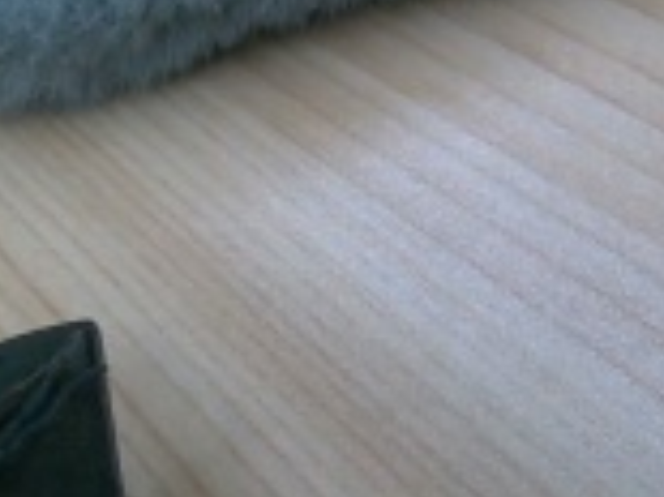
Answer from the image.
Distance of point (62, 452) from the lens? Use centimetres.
about 7.8 cm
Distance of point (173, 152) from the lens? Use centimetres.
about 12.2 cm
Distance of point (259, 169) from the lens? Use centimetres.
about 11.9 cm
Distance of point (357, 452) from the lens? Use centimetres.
about 10.0 cm
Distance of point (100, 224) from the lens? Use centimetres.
about 11.8 cm
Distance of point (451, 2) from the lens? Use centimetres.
about 12.8 cm
